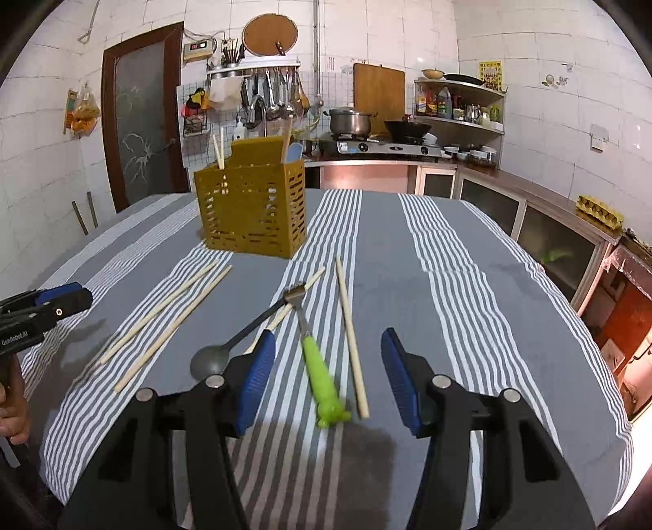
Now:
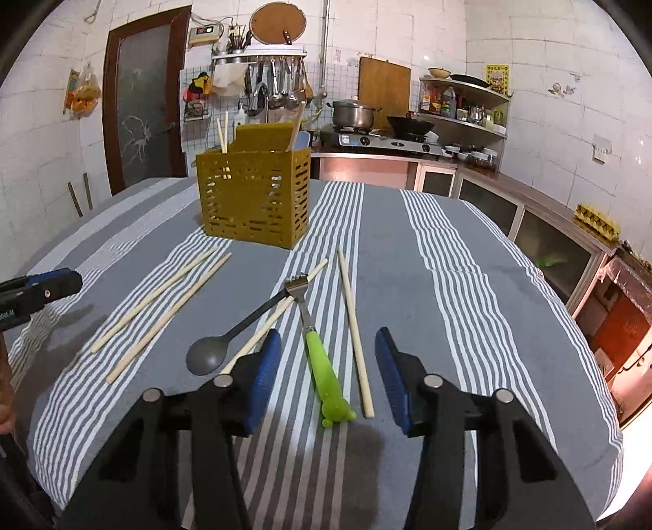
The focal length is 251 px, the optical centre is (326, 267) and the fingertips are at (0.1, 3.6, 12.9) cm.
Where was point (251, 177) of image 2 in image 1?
[248, 191]
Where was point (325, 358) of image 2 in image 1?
[321, 362]
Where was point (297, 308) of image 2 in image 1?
[295, 316]
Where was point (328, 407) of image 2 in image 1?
[324, 408]
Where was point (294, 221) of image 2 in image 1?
[291, 231]
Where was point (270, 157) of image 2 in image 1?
[265, 171]
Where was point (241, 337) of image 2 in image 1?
[241, 345]
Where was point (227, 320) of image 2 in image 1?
[228, 329]
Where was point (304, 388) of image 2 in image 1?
[301, 391]
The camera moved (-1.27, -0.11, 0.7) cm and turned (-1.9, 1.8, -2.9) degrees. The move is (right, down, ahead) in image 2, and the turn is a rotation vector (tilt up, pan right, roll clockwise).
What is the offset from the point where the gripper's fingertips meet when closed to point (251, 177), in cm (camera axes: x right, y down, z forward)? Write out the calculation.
In image 1: (248, 191)
Lens distortion: small
Without the rotation = (248, 191) rotated by (1.9, -1.8, 2.9) degrees = (243, 177)
Parallax in x = 243 − 251 = -8 px, too small to triangulate
Depth ≈ 29.3 cm
Right of the camera ≈ -9.5 cm
Down from the camera ≈ -11.3 cm
From the fingertips = (right, down, depth) − fingertips = (-9.5, -11.3, 29.3) − (0.1, 3.6, 12.9) = (-9.6, -14.9, 16.4) cm
Would the fingertips close on that exact spot? no
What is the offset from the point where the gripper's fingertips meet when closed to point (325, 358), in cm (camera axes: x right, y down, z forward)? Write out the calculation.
In image 1: (321, 362)
Lens distortion: small
Without the rotation = (321, 362) rotated by (1.9, -1.8, 2.9) degrees = (309, 352)
Parallax in x = 309 − 325 = -16 px
Pixels from centre = 309 − 326 = -17 px
Depth = (focal length × move right − pixels from centre × move ahead) / parallax = (251 × (-1.27) − (-17) × 0.7) / (-16) = (-318.77 − (-11.9)) / (-16) = -306.87 / (-16) = 19.2 cm
Right of the camera ≈ -0.1 cm
Down from the camera ≈ 7.3 cm
From the fingertips = (right, down, depth) − fingertips = (-0.1, 7.3, 19.2) − (0.1, 3.6, 12.9) = (-0.2, 3.7, 6.3) cm
Would the fingertips close on that exact spot? no
